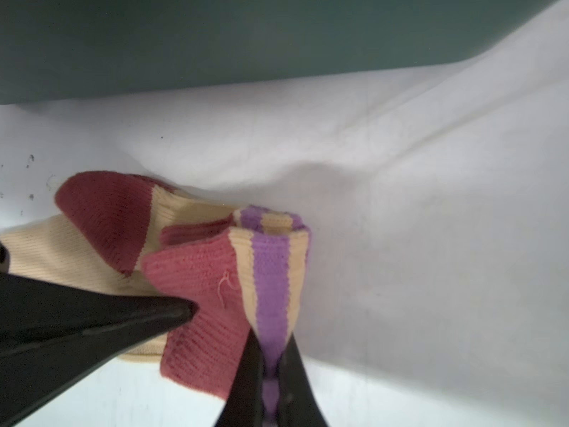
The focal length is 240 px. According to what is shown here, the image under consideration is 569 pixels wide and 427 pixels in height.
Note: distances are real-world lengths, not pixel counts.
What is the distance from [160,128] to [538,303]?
18.1 cm

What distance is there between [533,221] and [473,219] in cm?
1.9

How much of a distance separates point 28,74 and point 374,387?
7.81 inches

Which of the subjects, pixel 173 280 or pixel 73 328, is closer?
pixel 73 328

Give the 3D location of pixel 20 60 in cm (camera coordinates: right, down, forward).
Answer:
(-9.7, -5.2, 7.9)

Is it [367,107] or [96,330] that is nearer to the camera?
[96,330]

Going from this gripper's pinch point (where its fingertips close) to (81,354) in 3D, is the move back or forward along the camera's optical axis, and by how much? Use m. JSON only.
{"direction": "back", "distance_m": 0.023}

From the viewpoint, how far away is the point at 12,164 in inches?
5.74

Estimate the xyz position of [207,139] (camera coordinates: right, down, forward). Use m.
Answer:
(-0.040, -0.035, 0.118)

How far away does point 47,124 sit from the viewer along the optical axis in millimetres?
137

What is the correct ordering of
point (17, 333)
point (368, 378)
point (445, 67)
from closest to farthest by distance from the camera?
point (17, 333)
point (445, 67)
point (368, 378)

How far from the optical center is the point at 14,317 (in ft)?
0.212

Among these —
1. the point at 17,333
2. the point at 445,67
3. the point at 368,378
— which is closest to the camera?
the point at 17,333

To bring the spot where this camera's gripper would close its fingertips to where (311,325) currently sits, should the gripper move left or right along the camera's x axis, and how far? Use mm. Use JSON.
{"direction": "right", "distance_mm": 20}

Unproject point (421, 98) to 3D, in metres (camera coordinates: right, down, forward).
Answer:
(0.055, -0.043, 0.098)

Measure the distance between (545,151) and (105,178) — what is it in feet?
0.596

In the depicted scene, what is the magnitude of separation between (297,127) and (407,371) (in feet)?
0.370

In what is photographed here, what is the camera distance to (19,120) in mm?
141

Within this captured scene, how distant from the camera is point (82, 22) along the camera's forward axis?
2.31 inches

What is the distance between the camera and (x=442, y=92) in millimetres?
97

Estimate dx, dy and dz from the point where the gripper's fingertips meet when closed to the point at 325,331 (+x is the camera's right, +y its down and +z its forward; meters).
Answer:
(0.027, 0.006, 0.023)

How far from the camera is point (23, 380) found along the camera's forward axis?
6.3cm

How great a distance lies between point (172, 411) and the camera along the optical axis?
14.1cm

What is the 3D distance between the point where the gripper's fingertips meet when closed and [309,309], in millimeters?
30

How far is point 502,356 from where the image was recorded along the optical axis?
0.343 ft

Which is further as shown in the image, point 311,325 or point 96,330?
point 311,325

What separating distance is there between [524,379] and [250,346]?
0.110 metres
